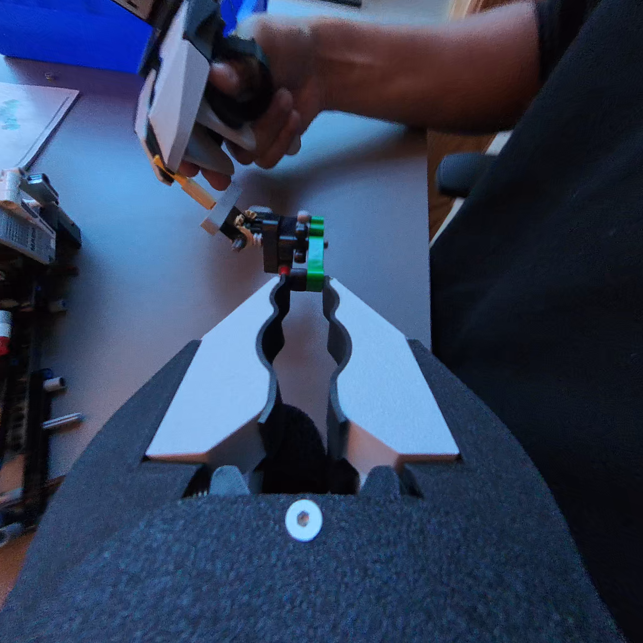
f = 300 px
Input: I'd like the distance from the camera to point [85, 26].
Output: 28.1 cm
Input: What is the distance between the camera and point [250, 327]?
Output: 10.0 cm
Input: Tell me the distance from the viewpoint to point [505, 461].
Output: 6.5 cm
